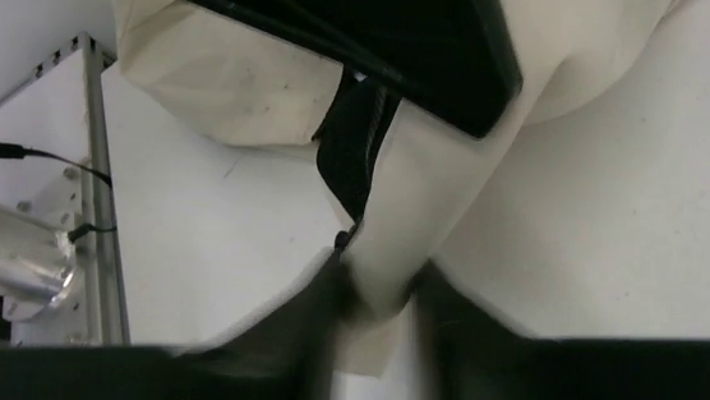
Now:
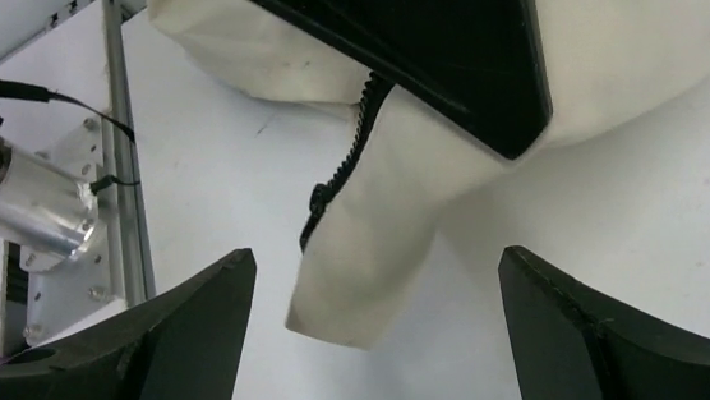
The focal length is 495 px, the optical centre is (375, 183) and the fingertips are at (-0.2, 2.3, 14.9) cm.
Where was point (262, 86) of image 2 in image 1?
[228, 131]
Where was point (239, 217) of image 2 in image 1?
[209, 258]
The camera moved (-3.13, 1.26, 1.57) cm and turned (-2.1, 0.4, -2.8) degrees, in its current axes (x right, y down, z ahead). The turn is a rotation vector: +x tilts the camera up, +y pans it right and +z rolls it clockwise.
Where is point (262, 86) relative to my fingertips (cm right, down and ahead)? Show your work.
Same point in image 1: (228, 131)
Lens distortion: small
Without the rotation = (228, 131) rotated by (2.1, -0.4, 2.8) degrees = (227, 105)
Parallax in x = 227 - 262 = -35 px
Pixels from centre = 227 - 375 = -148 px
Depth = (focal length * move right - pixels from centre * move ahead) / parallax = (495 * (-3.13) - (-148) * 1.57) / (-35) = (-1549.35 - (-232.36)) / (-35) = -1316.99 / (-35) = 37.6 cm
Right of the camera = (x - centre x) * depth / focal length = (262 - 375) * 37.6 / 495 = -8.6 cm
Down from the camera = (y - centre y) * depth / focal length = (86 - 183) * 37.6 / 495 = -7.4 cm
Offset = (right, down, depth) - fingertips = (-8.6, -7.4, 37.6) - (-0.2, 2.3, 14.9) = (-8.4, -9.7, 22.7) cm
Between the fingers? no
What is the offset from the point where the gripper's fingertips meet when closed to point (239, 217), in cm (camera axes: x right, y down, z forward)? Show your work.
Same point in image 1: (209, 258)
Lens distortion: small
Without the rotation = (209, 258) rotated by (2.1, -0.4, 2.8) degrees = (203, 231)
Parallax in x = 203 - 239 = -36 px
Pixels from centre = 203 - 375 = -172 px
Depth = (focal length * move right - pixels from centre * move ahead) / parallax = (495 * (-3.13) - (-172) * 1.57) / (-36) = (-1549.35 - (-270.04)) / (-36) = -1279.31 / (-36) = 35.5 cm
Right of the camera = (x - centre x) * depth / focal length = (239 - 375) * 35.5 / 495 = -9.8 cm
Down from the camera = (y - centre y) * depth / focal length = (217 - 183) * 35.5 / 495 = 2.4 cm
Offset = (right, down, depth) - fingertips = (-9.8, 2.4, 35.5) - (-0.2, 2.3, 14.9) = (-9.6, 0.1, 20.6) cm
Between the fingers? no
